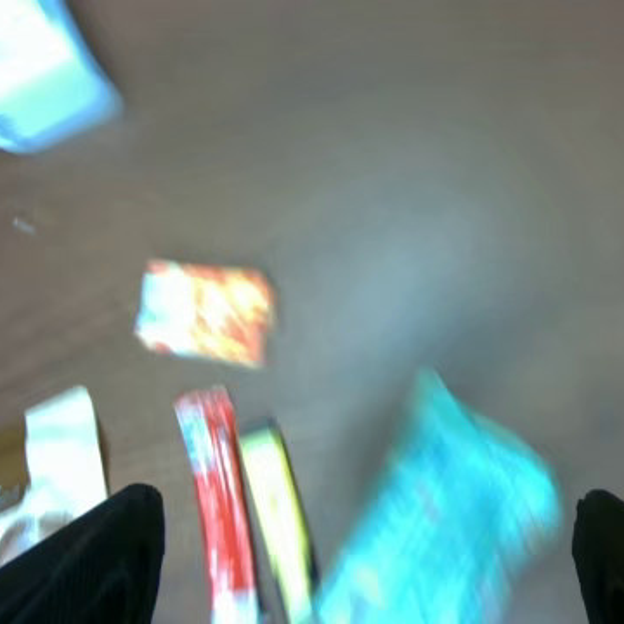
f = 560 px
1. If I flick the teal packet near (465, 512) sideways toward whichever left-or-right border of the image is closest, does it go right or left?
Right
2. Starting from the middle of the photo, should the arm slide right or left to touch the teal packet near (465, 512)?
Right
